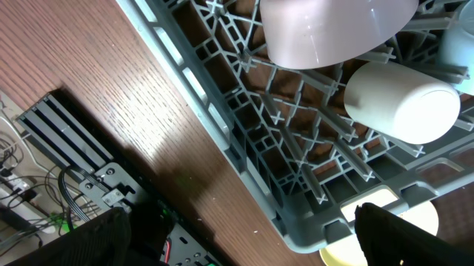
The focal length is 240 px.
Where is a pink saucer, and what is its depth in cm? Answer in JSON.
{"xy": [334, 29], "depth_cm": 15.6}
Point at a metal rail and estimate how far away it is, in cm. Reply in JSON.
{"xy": [67, 148], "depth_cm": 29.8}
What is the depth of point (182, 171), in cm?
34.1
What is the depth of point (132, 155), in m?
0.329
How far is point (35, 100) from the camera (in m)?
0.294
